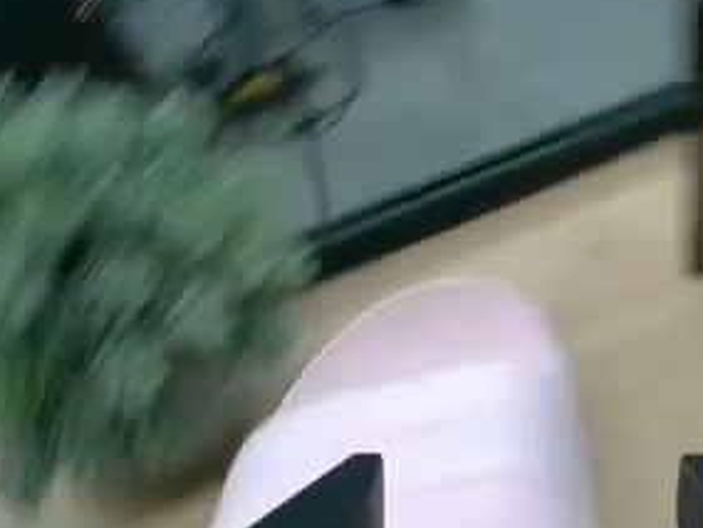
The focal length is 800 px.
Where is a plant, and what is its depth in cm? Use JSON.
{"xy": [73, 323], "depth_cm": 22.8}
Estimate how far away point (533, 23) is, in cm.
231.1
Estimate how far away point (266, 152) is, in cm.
206.1
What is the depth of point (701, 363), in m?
0.31
